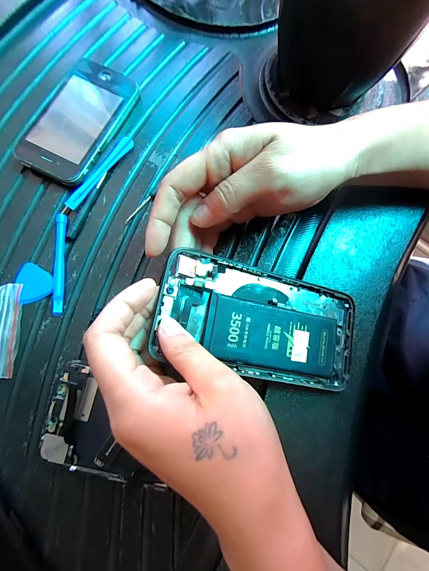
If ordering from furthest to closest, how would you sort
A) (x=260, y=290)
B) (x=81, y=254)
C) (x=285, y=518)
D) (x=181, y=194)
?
(x=81, y=254), (x=260, y=290), (x=181, y=194), (x=285, y=518)

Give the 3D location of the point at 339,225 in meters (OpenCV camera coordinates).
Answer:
(0.110, -0.053, 0.231)

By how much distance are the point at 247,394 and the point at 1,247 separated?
0.23 meters

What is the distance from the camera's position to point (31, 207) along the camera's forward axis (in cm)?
22.7

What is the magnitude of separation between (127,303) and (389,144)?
0.635 feet

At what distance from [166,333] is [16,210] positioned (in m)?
0.18

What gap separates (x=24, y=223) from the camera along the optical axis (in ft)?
0.74

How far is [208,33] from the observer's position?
275 millimetres

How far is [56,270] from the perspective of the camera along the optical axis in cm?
21.2

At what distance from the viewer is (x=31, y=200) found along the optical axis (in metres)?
0.23

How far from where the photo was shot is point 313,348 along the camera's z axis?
0.20m

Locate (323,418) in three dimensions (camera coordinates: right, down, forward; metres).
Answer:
(0.082, 0.100, 0.197)

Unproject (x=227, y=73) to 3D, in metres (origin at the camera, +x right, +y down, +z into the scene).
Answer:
(0.013, -0.212, 0.262)

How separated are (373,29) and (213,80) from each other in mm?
139

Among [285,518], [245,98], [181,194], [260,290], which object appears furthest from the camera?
[245,98]

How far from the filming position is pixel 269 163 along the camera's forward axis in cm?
14.8

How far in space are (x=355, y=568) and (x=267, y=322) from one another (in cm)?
103.2

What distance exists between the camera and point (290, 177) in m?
0.15

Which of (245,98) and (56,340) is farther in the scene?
(245,98)

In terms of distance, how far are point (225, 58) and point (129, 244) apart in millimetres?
216

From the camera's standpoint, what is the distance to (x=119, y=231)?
22.4 centimetres

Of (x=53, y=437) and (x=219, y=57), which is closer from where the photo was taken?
(x=53, y=437)
